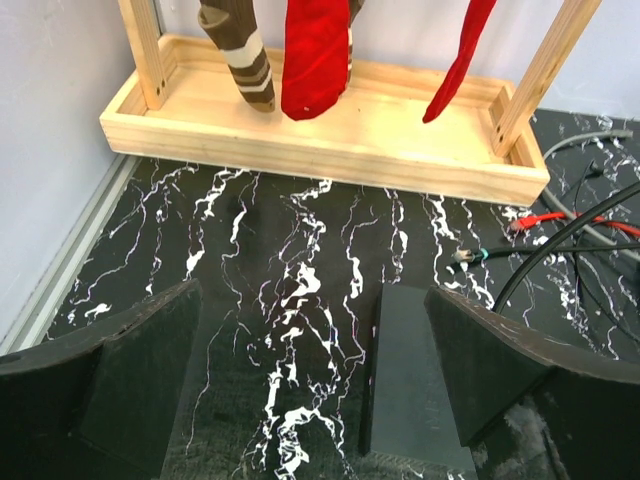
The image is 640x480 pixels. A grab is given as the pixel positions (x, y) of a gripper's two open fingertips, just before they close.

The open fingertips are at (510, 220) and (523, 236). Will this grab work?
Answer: Yes

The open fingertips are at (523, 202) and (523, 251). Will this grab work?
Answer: No

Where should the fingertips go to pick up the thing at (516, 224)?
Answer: [[515, 216], [533, 235]]

